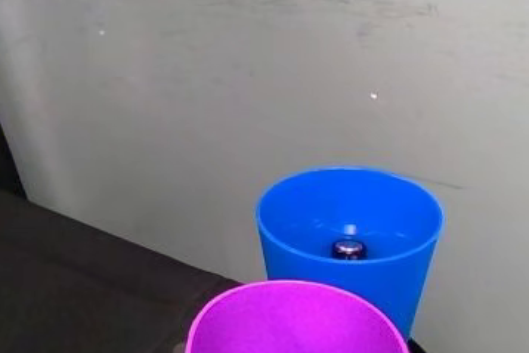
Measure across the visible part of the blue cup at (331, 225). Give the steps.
Physical size ≈ 6.2 cm
Edge pixels: (263, 197), (429, 267)
Apparent size = √((429 - 263)² + (267 - 197)²) = 180 px
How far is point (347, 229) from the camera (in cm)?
23.2
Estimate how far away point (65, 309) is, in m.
0.417
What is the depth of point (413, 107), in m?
0.608
